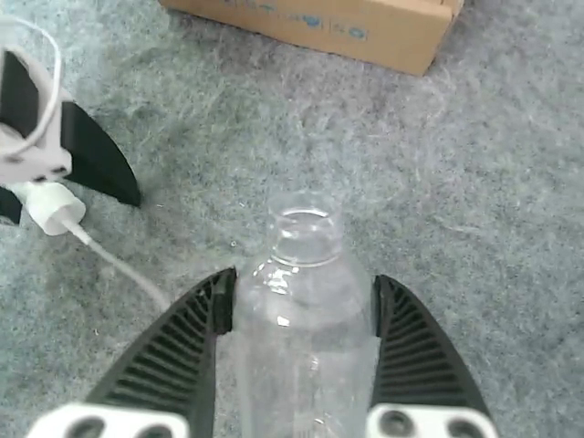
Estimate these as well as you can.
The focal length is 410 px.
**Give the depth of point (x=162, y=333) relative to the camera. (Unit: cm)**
about 10 cm

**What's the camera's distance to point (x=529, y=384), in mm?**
about 206 mm

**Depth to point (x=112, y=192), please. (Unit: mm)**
about 195 mm

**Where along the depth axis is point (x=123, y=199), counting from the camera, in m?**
about 0.20 m

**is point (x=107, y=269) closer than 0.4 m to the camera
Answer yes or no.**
yes

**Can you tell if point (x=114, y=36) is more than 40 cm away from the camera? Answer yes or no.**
no

